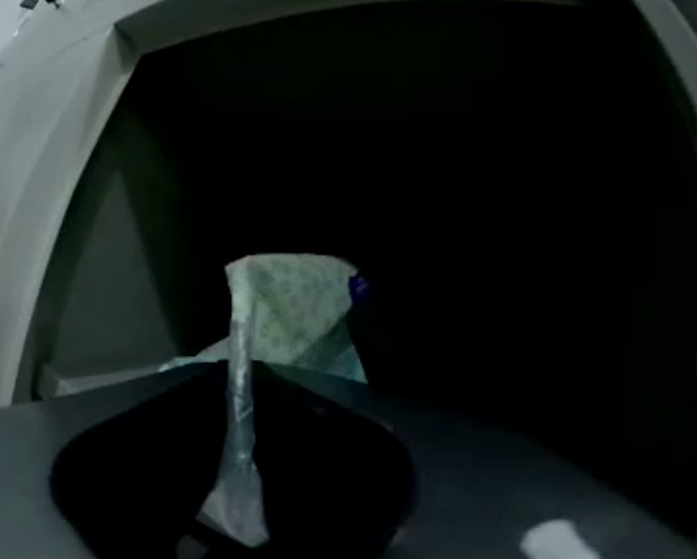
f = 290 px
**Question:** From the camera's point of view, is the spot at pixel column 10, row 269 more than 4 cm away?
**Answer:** Yes

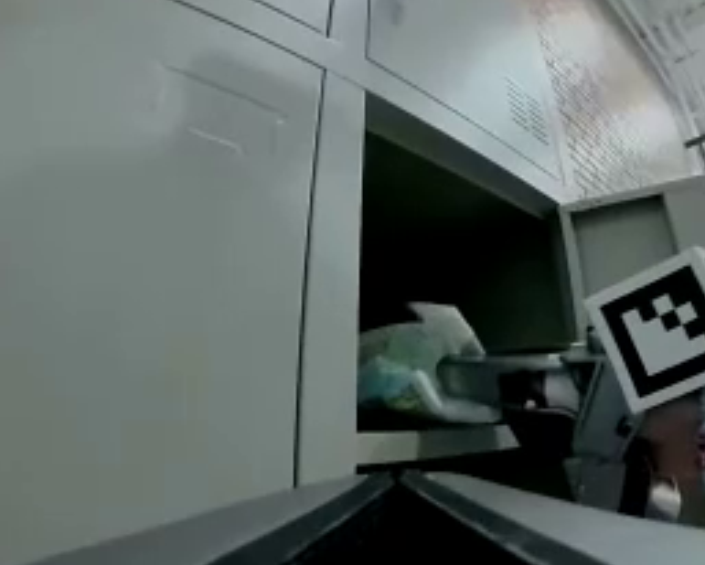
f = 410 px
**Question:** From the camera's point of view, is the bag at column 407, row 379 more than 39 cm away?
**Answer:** No

